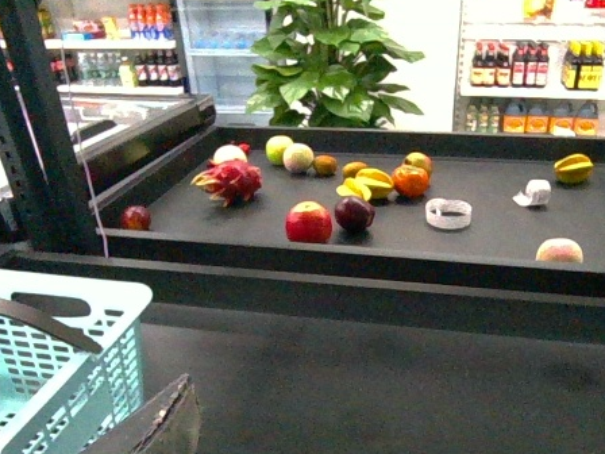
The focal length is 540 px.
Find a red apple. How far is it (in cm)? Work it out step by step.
Pixel: (309, 219)
Opposite edges: (285, 222), (331, 222)
Span in the image = 331 − 285 = 46 px
True span ≈ 9.2 cm
Distance = focal length × true span ÷ span in the image = 540 × 9.2 ÷ 46 = 108.0 cm
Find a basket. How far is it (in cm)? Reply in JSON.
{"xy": [62, 395], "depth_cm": 49.1}
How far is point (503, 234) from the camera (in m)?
1.115
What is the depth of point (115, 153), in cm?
129.1
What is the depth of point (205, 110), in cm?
174.0
